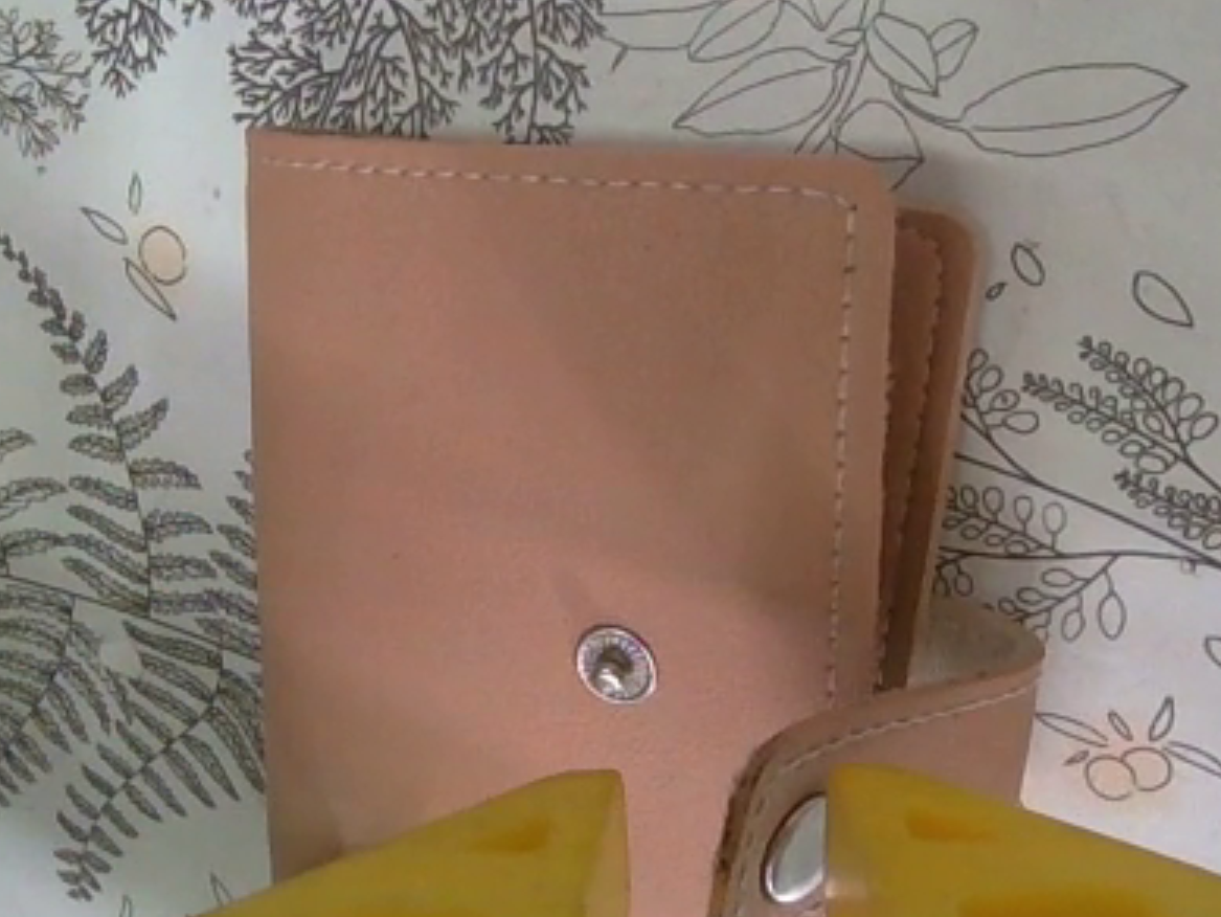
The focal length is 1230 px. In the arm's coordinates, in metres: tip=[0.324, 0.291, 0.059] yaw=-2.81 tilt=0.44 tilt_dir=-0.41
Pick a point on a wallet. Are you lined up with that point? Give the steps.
Wallet: pixel (610, 409)
Spot straight below the gripper: (748, 794)
Error right in the image ≈ -0.022 m
Error up in the image ≈ 0.026 m
Image right, in the arm's axes = (cos(yaw), sin(yaw)) = (cos(-2.81), sin(-2.81)) = (-0.946, -0.326)
Image up, in the arm's axes = (-sin(yaw), cos(yaw)) = (0.326, -0.946)
Move = error right × image right + error up × image up = -0.022 × (-0.946, -0.326) + 0.026 × (0.326, -0.946) = (0.029, -0.017) m
New position = tip + move = (0.324, 0.291) + (0.029, -0.017) = (0.353, 0.274) m
Length of the move = √(0.029² + (-0.017)²) = 0.034 m
Lined up (within 0.02 m)? 0.034 ≥ 0.02, so no
